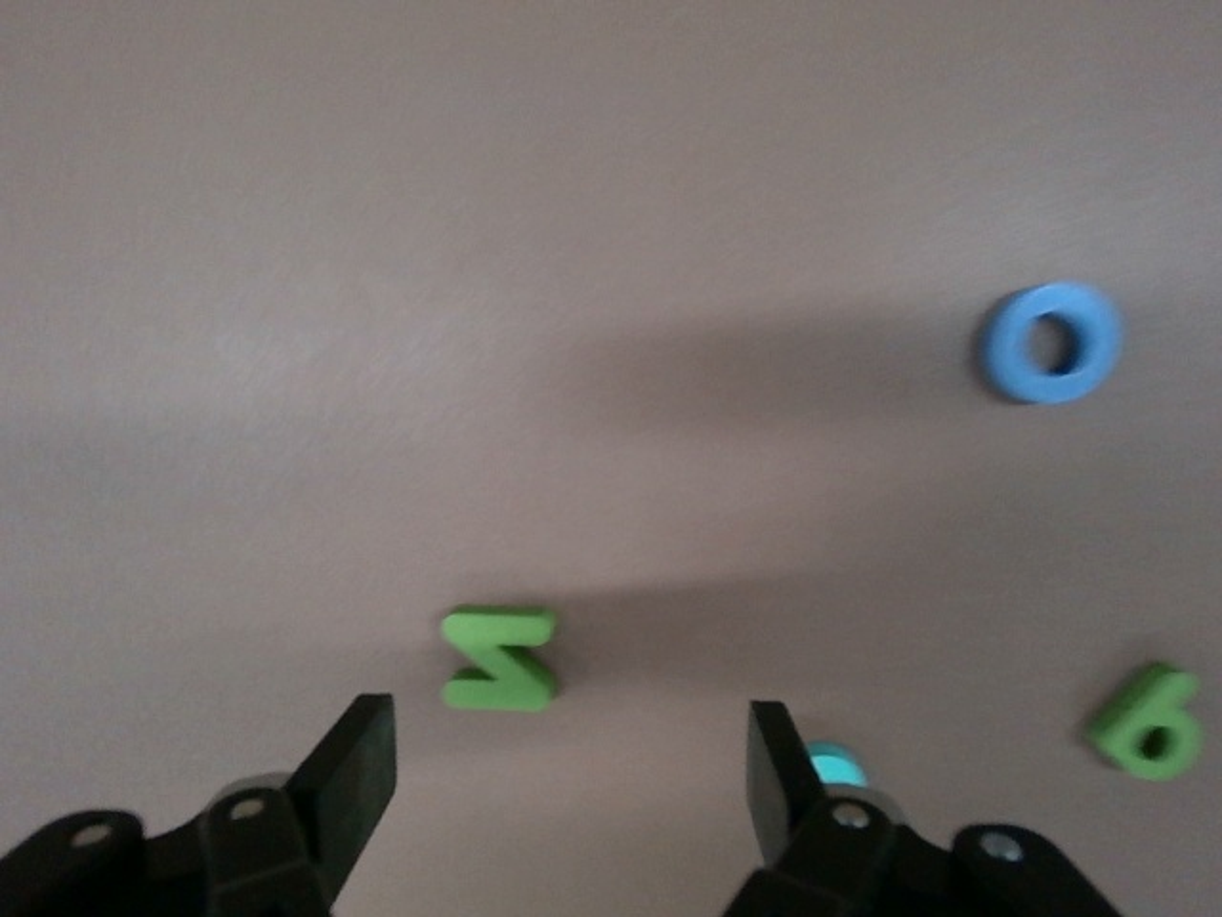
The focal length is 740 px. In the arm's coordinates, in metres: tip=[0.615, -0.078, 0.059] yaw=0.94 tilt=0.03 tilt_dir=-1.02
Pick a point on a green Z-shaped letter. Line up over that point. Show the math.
Green Z-shaped letter: pixel (501, 660)
Where the gripper would land: (585, 648)
Offset right in the picture ≈ -0.025 m
Offset up in the picture ≈ -0.001 m
Picture right, in the arm's axes = (cos(yaw), sin(yaw)) = (cos(0.94), sin(0.94)) = (0.590, 0.808)
Picture up, in the arm's axes = (-sin(yaw), cos(yaw)) = (-0.808, 0.590)
Move = offset right × picture right + offset up × picture up = -0.025 × (0.590, 0.808) + (-0.001) × (-0.808, 0.590) = (-0.014, -0.021) m
Goal = tip + move = (0.615, -0.078) + (-0.014, -0.021) = (0.601, -0.099) m
Distance to move = √((-0.014)² + (-0.021)²) = 0.025 m
Already lined up (within 0.02 m)? 0.025 ≥ 0.02, so no
